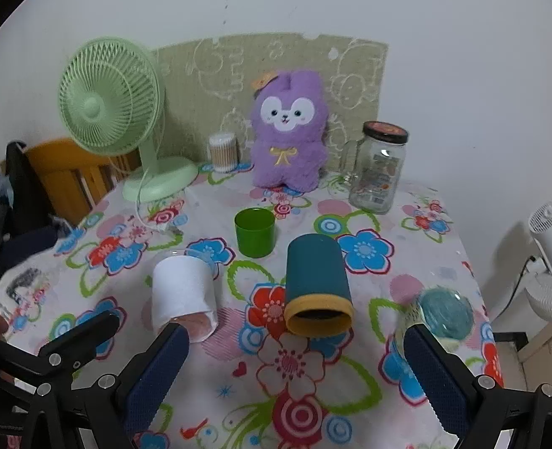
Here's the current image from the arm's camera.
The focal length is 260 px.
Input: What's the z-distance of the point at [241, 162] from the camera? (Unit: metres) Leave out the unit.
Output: 0.569
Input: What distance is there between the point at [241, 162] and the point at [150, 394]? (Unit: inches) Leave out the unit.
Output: 21.3
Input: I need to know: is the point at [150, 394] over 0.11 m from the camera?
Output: nope
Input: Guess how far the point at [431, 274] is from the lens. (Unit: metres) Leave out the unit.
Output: 0.302
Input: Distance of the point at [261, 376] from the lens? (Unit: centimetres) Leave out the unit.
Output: 21.1
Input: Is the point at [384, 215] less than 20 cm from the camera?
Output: nope
